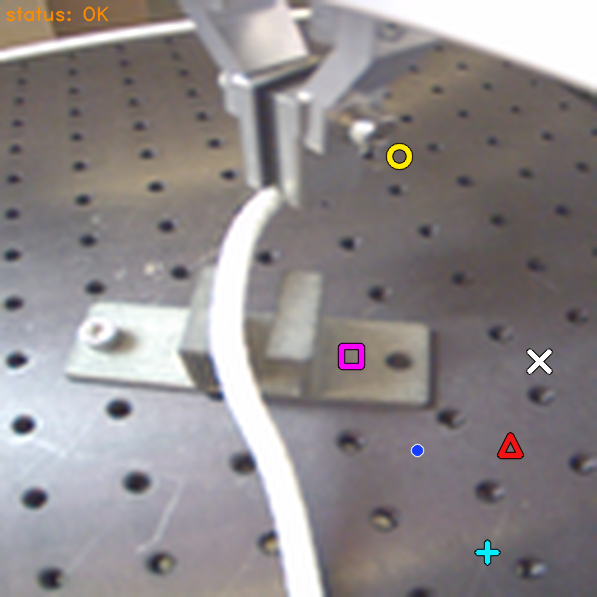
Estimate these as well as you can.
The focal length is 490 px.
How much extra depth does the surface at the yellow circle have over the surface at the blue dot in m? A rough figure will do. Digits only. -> 0.08
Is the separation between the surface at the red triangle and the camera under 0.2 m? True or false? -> True
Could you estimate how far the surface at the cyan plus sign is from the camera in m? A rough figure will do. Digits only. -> 0.12
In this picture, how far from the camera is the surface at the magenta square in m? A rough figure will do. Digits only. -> 0.16
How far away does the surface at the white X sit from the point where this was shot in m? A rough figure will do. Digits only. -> 0.16
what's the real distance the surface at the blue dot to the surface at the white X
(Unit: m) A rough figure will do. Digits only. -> 0.05
